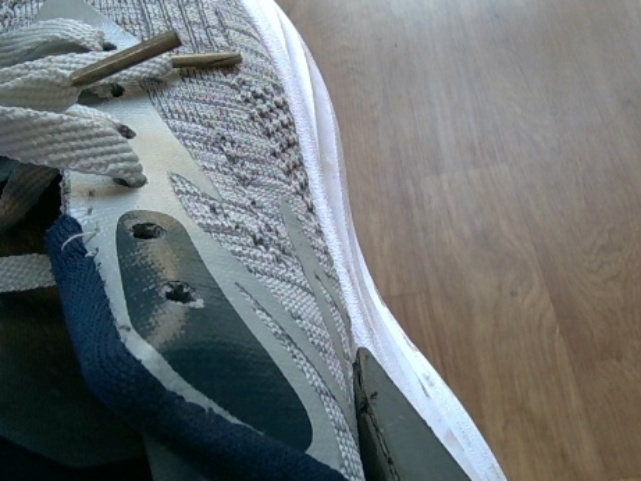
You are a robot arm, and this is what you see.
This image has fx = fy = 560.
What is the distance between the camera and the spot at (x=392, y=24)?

about 0.731 meters

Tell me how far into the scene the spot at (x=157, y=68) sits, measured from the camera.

about 0.106 meters

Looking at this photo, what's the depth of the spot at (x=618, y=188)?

about 0.585 meters

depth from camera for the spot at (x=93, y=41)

about 0.107 meters

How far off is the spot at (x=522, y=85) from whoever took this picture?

about 0.657 meters

